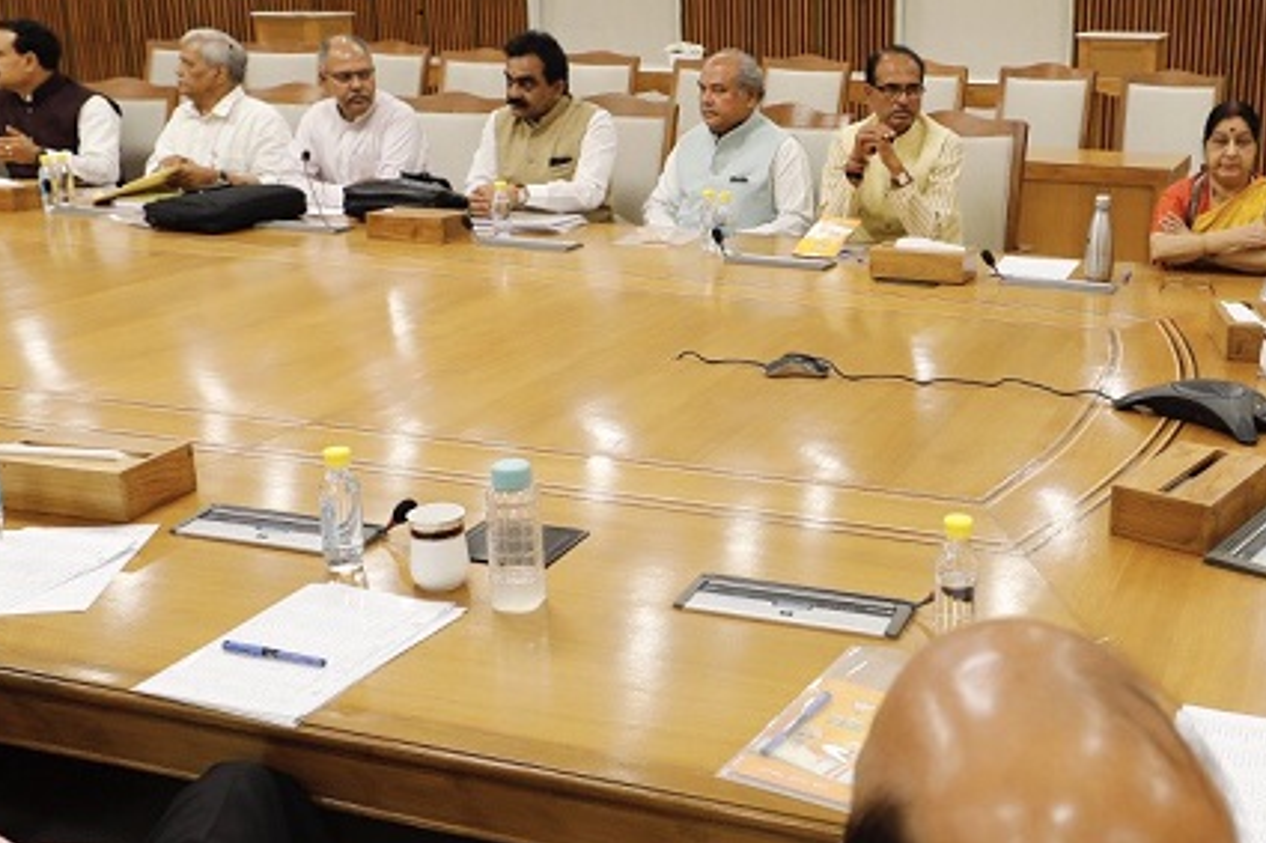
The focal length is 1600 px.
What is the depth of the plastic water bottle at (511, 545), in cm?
197.5
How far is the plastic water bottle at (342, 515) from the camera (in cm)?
210.4
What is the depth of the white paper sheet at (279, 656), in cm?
186.3
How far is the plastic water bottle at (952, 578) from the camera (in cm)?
196.0
